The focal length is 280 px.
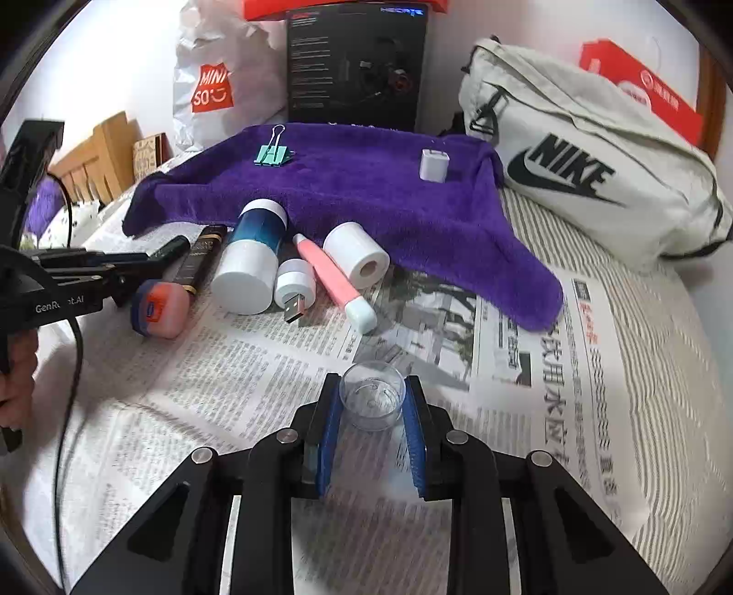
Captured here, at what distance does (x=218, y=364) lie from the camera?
0.130 metres

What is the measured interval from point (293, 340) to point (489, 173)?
0.232 metres

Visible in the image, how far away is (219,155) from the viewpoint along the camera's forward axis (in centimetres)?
27.8

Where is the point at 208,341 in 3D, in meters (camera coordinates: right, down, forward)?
(-0.092, 0.017, 0.139)

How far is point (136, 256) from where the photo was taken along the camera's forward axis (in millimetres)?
162

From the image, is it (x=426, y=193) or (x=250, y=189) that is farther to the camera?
(x=426, y=193)

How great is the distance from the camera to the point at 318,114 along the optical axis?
358 mm

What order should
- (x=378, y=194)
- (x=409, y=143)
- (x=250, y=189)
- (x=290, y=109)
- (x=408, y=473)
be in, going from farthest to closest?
(x=290, y=109) > (x=409, y=143) > (x=378, y=194) > (x=250, y=189) > (x=408, y=473)

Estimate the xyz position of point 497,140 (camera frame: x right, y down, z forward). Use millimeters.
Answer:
(142, -194, 255)

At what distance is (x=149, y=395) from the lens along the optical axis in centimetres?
11.0

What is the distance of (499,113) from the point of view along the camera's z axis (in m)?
0.231

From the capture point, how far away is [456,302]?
0.166m

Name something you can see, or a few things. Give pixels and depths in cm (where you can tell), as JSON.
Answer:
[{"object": "pink tube", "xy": [332, 279], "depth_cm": 15.3}, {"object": "USB plug", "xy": [296, 293], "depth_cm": 14.4}, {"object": "white roll", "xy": [358, 254], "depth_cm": 15.2}, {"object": "small clear plastic cup", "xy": [372, 401]}]

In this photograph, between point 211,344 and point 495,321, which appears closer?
point 211,344

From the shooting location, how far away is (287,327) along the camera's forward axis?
149mm

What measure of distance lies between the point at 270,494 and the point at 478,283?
6.12 inches

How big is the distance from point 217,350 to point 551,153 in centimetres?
33.9

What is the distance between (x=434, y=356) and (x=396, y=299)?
4.3cm
